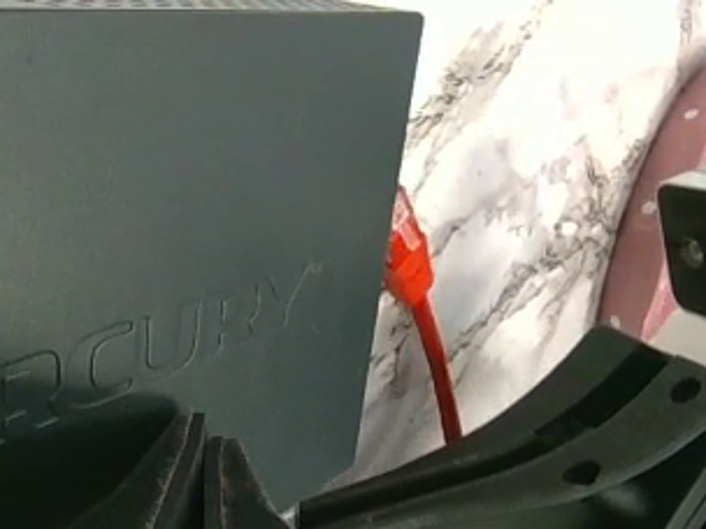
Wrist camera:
<question>nearer the camera? the spot at pixel <19, 196> or the spot at pixel <291, 423>
1. the spot at pixel <19, 196>
2. the spot at pixel <291, 423></question>
<answer>1. the spot at pixel <19, 196></answer>
<question>Camera-wise, the spot at pixel <465, 182> or the spot at pixel <191, 404>, which is closer?
1. the spot at pixel <191, 404>
2. the spot at pixel <465, 182></question>
<answer>1. the spot at pixel <191, 404></answer>
<question>Has the spot at pixel <437, 300> got more than 20cm of space between it and the camera?
1. No
2. Yes</question>
<answer>2. Yes</answer>
